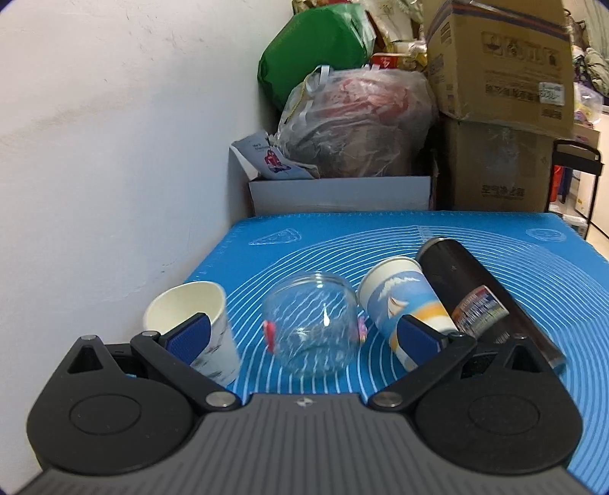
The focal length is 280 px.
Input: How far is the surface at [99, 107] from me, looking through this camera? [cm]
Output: 23.2 cm
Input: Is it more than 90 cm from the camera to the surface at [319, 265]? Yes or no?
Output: no
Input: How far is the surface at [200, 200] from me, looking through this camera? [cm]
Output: 45.3 cm
